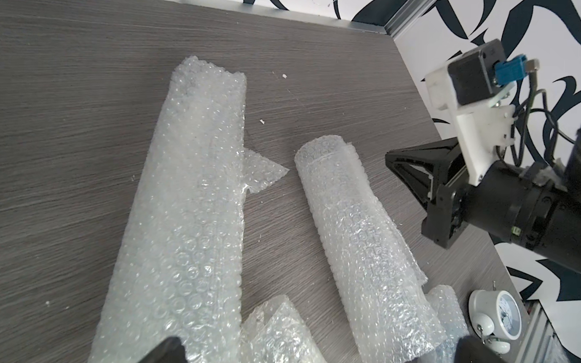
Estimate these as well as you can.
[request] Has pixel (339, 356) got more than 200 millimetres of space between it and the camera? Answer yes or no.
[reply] Yes.
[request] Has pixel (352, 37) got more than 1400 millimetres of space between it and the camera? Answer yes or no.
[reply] No.
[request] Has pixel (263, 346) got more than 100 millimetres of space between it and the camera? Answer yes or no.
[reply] Yes.
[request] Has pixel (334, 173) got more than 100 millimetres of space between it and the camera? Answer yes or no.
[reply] Yes.
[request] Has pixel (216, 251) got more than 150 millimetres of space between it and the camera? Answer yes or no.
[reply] Yes.
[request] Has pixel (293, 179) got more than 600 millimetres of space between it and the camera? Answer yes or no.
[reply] No.
